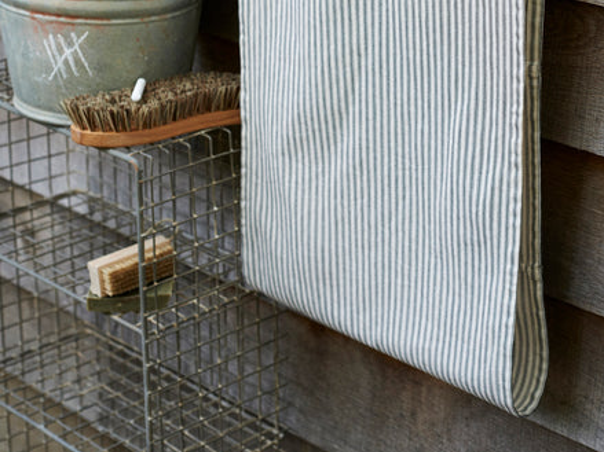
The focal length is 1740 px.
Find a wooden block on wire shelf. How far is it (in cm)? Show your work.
Location: (128, 267)
Edges: (91, 283), (172, 250)
Span in the image = sqrt((172 - 91)^2 + (283 - 250)^2) = 87 px
Real span ≈ 11.8 cm
Distance from the camera = focal length * real span / span in the image = 1740 * 11.8 / 87 = 236.0 cm
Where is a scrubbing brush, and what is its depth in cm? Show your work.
Location: (156, 110)
Edges: (70, 125), (240, 95)
Span in the image = sqrt((240 - 70)^2 + (125 - 95)^2) = 173 px
Real span ≈ 22.1 cm
Distance from the camera = focal length * real span / span in the image = 1740 * 22.1 / 173 = 222.3 cm
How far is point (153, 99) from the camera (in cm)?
224.0
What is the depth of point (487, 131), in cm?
201.3
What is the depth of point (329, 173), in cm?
217.1
